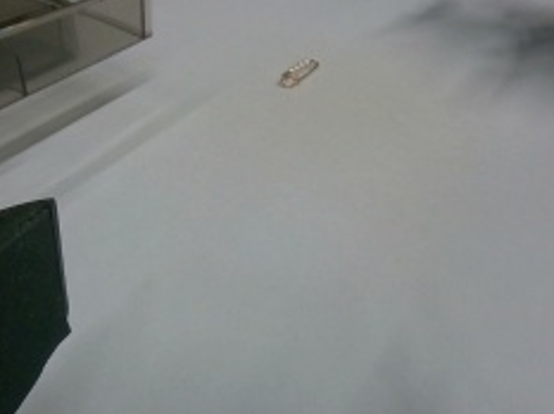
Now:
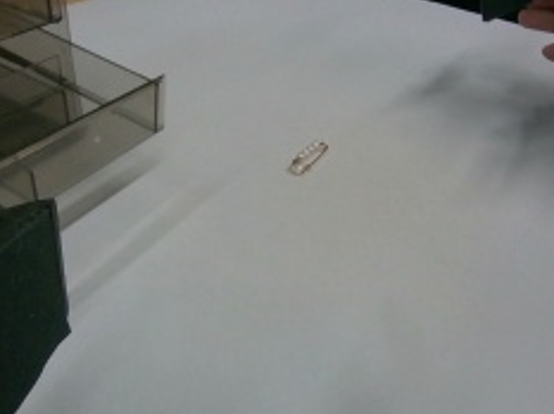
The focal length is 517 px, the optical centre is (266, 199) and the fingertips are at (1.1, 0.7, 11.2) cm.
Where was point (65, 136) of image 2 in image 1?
[48, 25]
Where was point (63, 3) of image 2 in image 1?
out of view
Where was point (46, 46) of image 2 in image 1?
out of view
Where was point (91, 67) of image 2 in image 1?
out of view
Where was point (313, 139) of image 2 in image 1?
[303, 57]
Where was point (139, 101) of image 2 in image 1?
[124, 2]
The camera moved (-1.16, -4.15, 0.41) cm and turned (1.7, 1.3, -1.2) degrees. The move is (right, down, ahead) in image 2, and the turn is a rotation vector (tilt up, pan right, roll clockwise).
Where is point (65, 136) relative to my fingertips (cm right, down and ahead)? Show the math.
Same point in image 1: (48, 25)
Lens distortion: small
With the camera's turn undone = (48, 25) rotated by (-1.7, -1.3, 1.2) degrees = (40, 36)
Shift in y = 36 − 136 = -100 px
Pixels from centre = 36 − 199 = -163 px
Depth = (focal length × move down − pixels from centre × move ahead) / shift = (517 × (-4.15) − (-163) × 0.41) / (-100) = (-2145.55 − (-66.83)) / (-100) = -2078.72 / (-100) = 20.8 cm
Right of the camera = (x − centre x) × depth / focal length = (65 − 266) × 20.8 / 517 = -8.1 cm
Down from the camera = (y − centre y) × depth / focal length = (136 − 199) × 20.8 / 517 = -2.5 cm
From the fingertips = (right, down, depth) − fingertips = (-8.1, -2.5, 20.8) − (1.1, 0.7, 11.2) = (-9.2, -3.2, 9.6) cm
Between the fingers? no
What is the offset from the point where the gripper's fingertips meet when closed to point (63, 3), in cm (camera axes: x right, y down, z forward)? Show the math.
Same point in image 1: out of view, so can't triangulate
Estimated depth ≈ 25.6 cm
Right of the camera ≈ -10.2 cm
Down from the camera ≈ -9.8 cm
From the fingertips = (right, down, depth) − fingertips = (-10.2, -9.8, 25.6) − (1.1, 0.7, 11.2) = (-11.3, -10.5, 14.4) cm
Between the fingers? no
